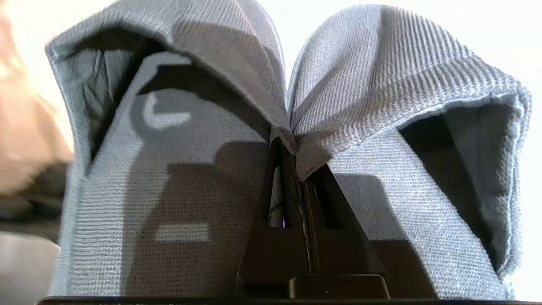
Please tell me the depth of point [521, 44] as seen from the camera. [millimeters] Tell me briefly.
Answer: Seen from the camera, point [521, 44] lies at a depth of 449mm.
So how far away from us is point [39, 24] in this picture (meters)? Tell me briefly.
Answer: From the lens, point [39, 24] is about 0.442m away.
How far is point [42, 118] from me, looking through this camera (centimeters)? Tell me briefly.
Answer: Point [42, 118] is at a depth of 47.7cm.
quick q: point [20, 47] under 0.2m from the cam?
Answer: no
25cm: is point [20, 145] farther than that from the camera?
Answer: yes
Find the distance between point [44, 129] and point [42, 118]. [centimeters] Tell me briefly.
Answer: The segment joining point [44, 129] and point [42, 118] has a length of 1.9cm.
